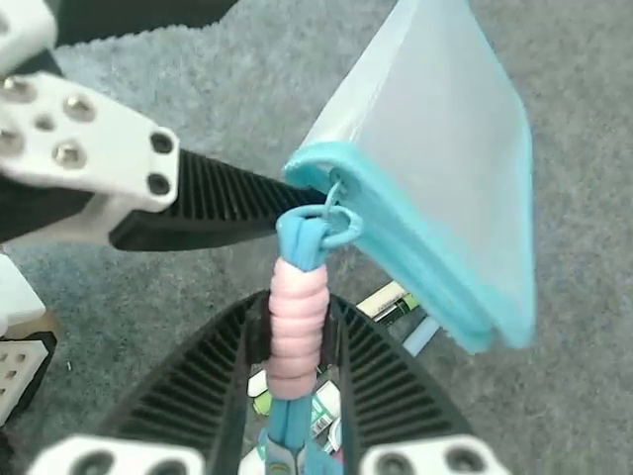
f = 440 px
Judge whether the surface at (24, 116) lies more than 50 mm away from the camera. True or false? true
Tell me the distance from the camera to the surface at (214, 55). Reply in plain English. 290 mm, roughly.
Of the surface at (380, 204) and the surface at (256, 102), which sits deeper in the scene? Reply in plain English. It would be the surface at (256, 102).
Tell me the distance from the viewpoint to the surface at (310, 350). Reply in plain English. Estimated at 122 mm.
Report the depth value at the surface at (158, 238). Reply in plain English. Estimated at 105 mm.
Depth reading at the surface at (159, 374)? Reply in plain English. Its depth is about 92 mm.
